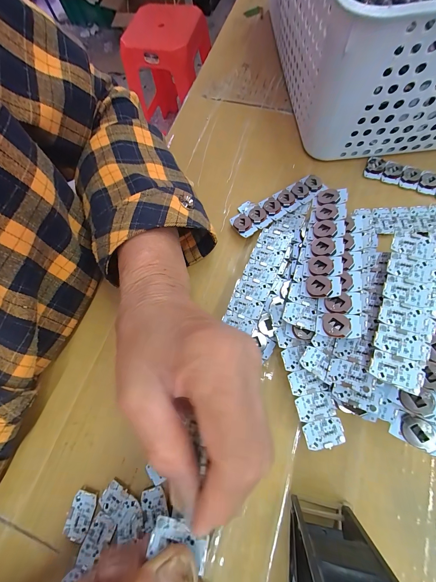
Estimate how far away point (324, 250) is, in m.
0.201
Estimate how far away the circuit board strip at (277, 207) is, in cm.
24.7
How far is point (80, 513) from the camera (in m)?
0.177
